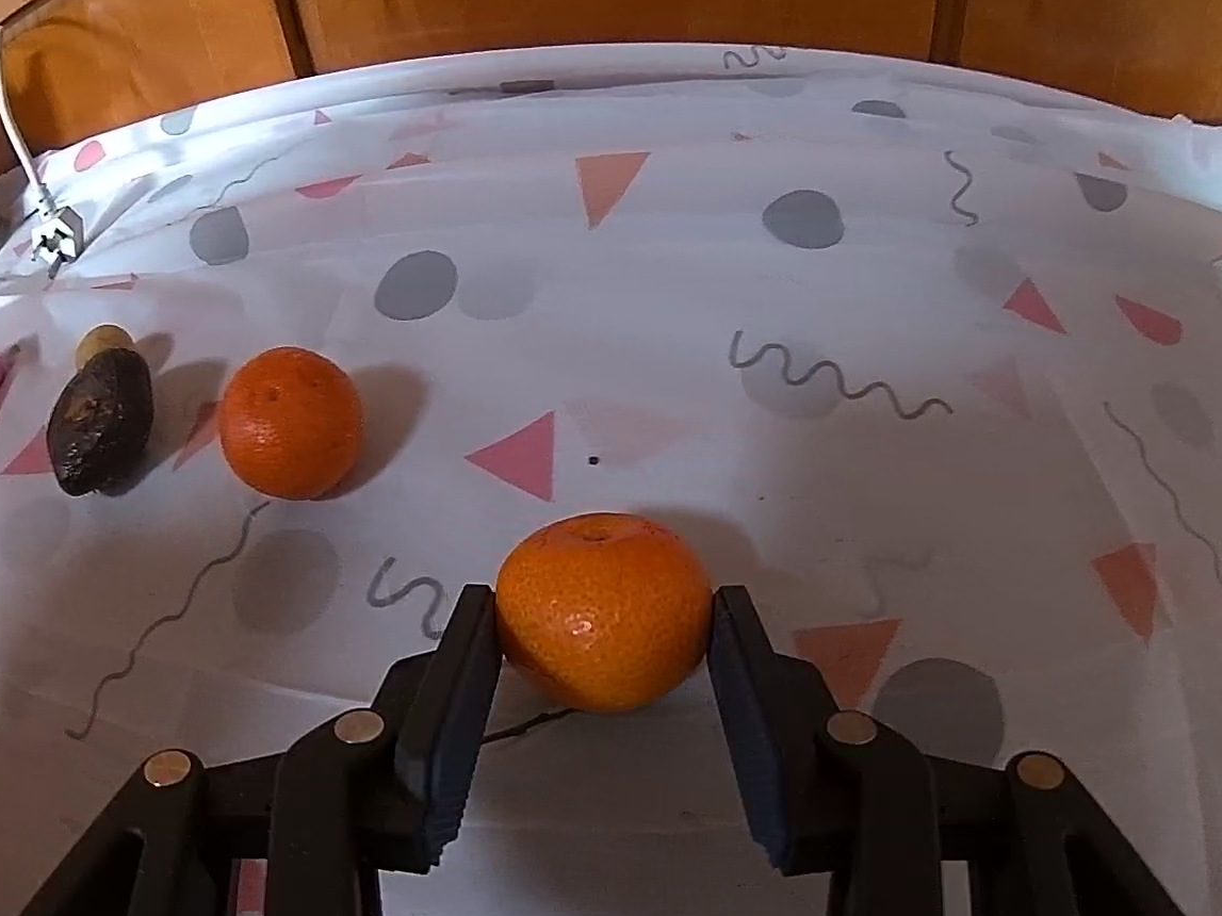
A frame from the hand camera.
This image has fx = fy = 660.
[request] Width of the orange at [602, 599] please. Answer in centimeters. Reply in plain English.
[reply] In reality, the orange at [602, 599] is 3.7 centimeters wide.
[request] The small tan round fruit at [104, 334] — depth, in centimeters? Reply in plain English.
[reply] The z-distance from the camera to the small tan round fruit at [104, 334] is 18.8 centimeters.
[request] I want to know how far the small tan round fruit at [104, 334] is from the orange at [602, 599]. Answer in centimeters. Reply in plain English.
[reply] The actual distance between the small tan round fruit at [104, 334] and the orange at [602, 599] is close to 20.9 centimeters.
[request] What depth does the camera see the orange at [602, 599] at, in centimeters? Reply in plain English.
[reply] In camera coordinates, the orange at [602, 599] has a depth of 10.5 centimeters.
